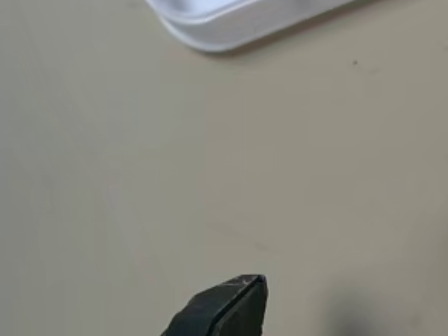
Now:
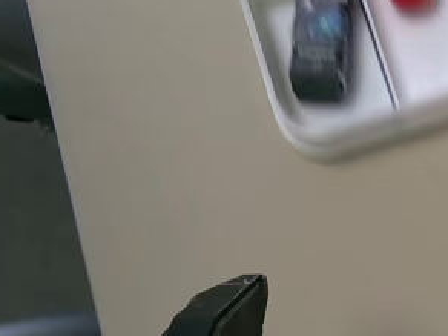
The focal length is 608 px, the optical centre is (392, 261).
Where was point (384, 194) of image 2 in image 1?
[292, 89]
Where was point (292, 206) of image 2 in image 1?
[179, 112]
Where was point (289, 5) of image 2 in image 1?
out of view
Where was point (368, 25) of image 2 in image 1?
out of view
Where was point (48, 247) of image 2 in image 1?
hidden
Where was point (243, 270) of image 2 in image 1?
[125, 197]
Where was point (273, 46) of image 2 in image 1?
out of view
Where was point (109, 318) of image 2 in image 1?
out of view
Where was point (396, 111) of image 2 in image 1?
out of view
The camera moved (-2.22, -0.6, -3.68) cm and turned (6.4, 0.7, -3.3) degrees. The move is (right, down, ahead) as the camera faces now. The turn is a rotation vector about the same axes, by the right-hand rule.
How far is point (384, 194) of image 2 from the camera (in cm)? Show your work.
Match in image 1: (292, 89)
Lens distortion: small
Corrected for the turn = (292, 89) rotated by (-6.4, -0.7, 3.3) degrees = (295, 155)
Parallax in x = 295 − 384 = -89 px
Pixels from centre = 295 − 392 = -97 px
Depth = (focal length × move right − pixels from centre × move ahead) / parallax = (608 × (-2.22) − (-97) × (-3.68)) / (-89) = (-1349.76 − 356.96) / (-89) = -1706.72 / (-89) = 19.2 cm
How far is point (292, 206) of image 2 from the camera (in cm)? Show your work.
Match in image 1: (179, 112)
Lens distortion: small
Corrected for the turn = (179, 112) rotated by (-6.4, -0.7, 3.3) degrees = (182, 170)
Parallax in x = 182 − 292 = -110 px
Pixels from centre = 182 − 392 = -210 px
Depth = (focal length × move right − pixels from centre × move ahead) / parallax = (608 × (-2.22) − (-210) × (-3.68)) / (-110) = (-1349.76 − 772.8) / (-110) = -2122.56 / (-110) = 19.3 cm
